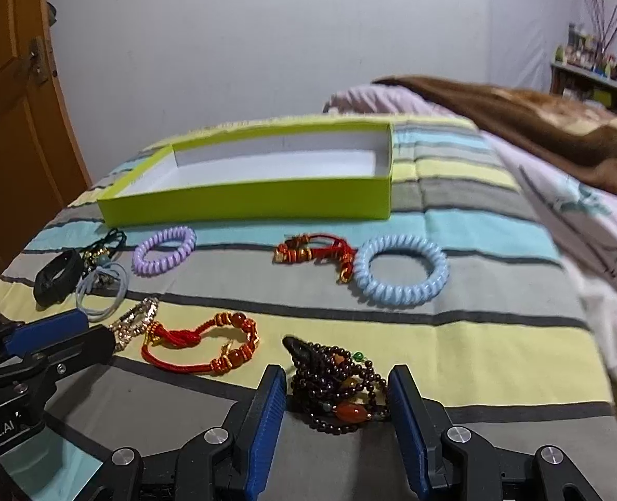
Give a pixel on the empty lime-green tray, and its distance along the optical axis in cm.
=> <253, 199>, 23.4cm
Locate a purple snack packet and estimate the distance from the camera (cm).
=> I can't find the purple snack packet in this picture.
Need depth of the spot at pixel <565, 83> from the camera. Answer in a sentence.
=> The z-distance from the camera to the spot at pixel <565, 83> is 149.5cm.
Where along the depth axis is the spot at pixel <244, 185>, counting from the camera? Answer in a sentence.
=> Relative to the camera, the spot at pixel <244, 185> sits at a depth of 22.8cm.
